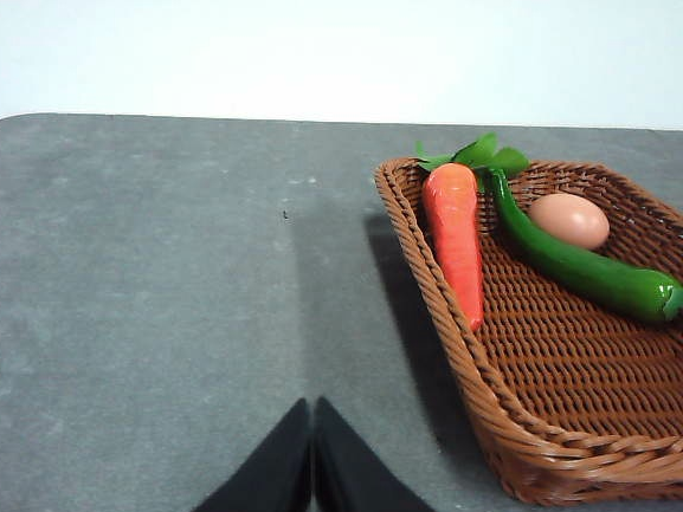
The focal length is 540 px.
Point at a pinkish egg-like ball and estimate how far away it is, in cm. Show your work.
Location: (567, 218)
Opposite edges: (535, 200), (608, 237)
Apparent size = √((608 - 535)² + (237 - 200)²) = 82 px
Actual size ≈ 5.8 cm
Depth = focal length · actual size / apparent size = 540 · 5.8 / 82 = 38.2 cm
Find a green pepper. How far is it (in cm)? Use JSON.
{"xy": [581, 264], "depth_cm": 35.6}
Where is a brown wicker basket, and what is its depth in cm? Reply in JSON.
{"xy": [541, 390], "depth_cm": 29.2}
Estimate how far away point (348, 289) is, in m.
0.39
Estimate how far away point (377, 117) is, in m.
0.74
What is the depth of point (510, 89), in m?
0.73
